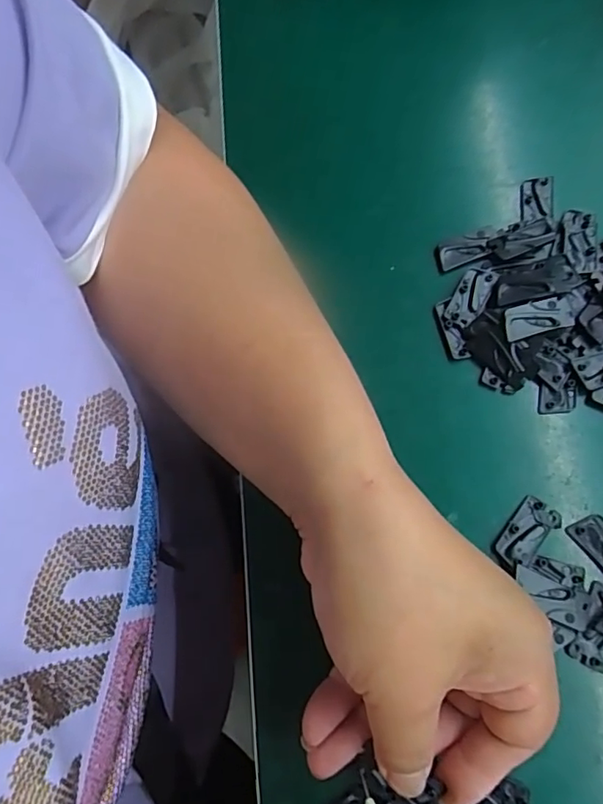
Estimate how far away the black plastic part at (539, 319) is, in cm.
26.7
